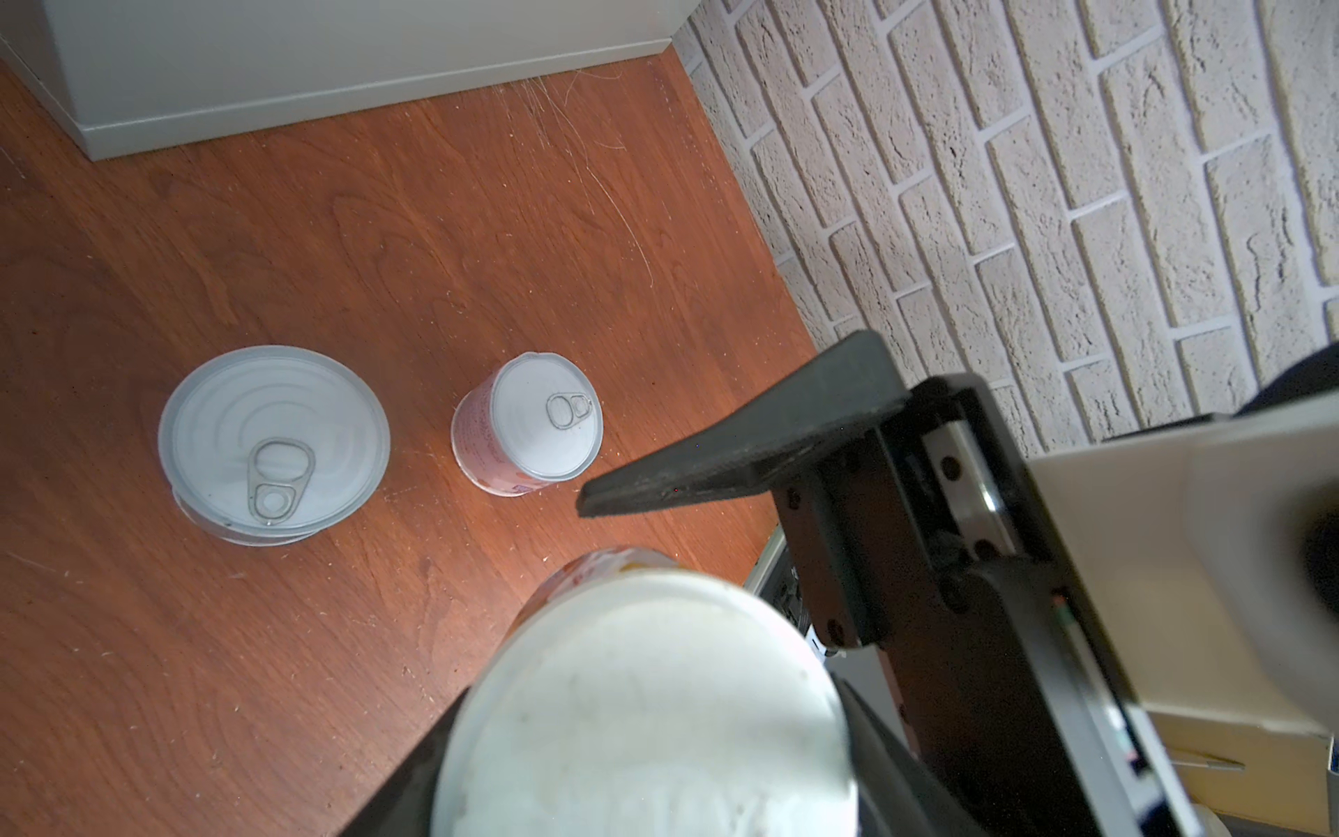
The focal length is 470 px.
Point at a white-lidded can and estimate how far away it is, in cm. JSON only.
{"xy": [527, 425], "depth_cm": 27.2}
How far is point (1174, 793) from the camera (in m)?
0.094
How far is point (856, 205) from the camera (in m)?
0.605
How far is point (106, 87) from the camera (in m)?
0.196
